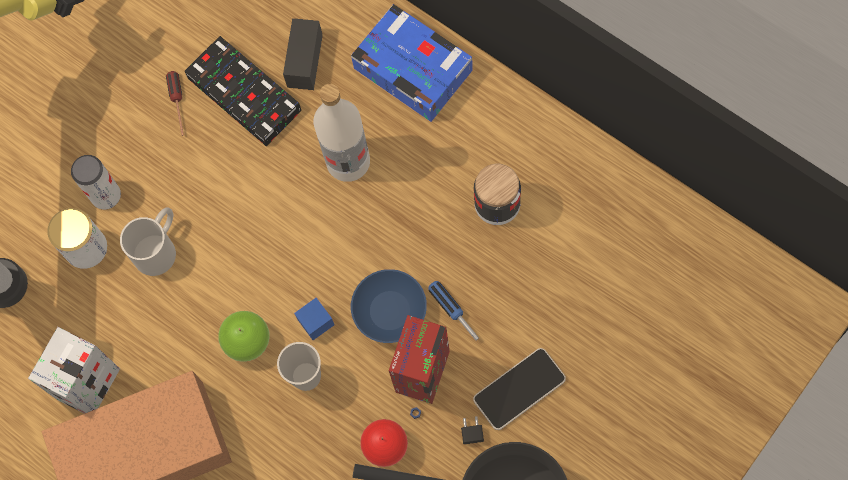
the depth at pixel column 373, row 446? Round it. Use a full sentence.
From the viewpoint of this photo, pixel column 373, row 446 is 2.5 m away.
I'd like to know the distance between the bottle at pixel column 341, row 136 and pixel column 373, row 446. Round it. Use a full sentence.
A string stretched from the bottle at pixel column 341, row 136 to pixel column 373, row 446 would measure 0.5 m.
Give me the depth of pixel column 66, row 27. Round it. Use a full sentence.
The distance from the camera to pixel column 66, row 27 is 2.8 m.
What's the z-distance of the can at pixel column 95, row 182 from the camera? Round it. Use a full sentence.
The can at pixel column 95, row 182 appears at a camera distance of 2.5 m.
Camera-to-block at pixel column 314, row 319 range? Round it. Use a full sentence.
The z-distance from the camera to the block at pixel column 314, row 319 is 2.5 m.
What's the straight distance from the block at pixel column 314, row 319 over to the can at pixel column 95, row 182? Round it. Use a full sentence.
Measured in 3D, the distance from the block at pixel column 314, row 319 to the can at pixel column 95, row 182 is 0.4 m.
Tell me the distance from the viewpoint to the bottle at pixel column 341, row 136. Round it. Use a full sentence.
The bottle at pixel column 341, row 136 sits 2.5 m from the camera.
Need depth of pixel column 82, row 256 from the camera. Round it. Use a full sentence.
The camera is separated from pixel column 82, row 256 by 2.6 m.
